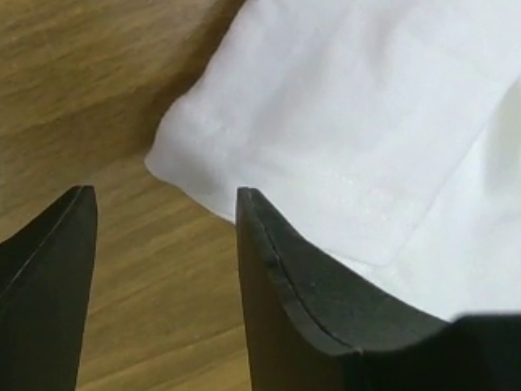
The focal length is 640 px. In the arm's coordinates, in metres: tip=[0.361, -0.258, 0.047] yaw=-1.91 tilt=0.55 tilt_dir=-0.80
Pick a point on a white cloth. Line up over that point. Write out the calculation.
White cloth: at (455, 78)
Where the gripper would land: (142, 153)
Error right in the image ≈ 0.088 m
Error up in the image ≈ 0.016 m
Image right, in the arm's axes = (cos(yaw), sin(yaw)) = (cos(-1.91), sin(-1.91)) = (-0.333, -0.943)
Image up, in the arm's axes = (-sin(yaw), cos(yaw)) = (0.943, -0.333)
Move = error right × image right + error up × image up = 0.088 × (-0.333, -0.943) + 0.016 × (0.943, -0.333) = (-0.014, -0.088) m
Goal = tip + move = (0.361, -0.258) + (-0.014, -0.088) = (0.347, -0.346) m
Length of the move = √((-0.014)² + (-0.088)²) = 0.089 m
Lined up to begin with (within 0.02 m)? 0.089 ≥ 0.02, so no
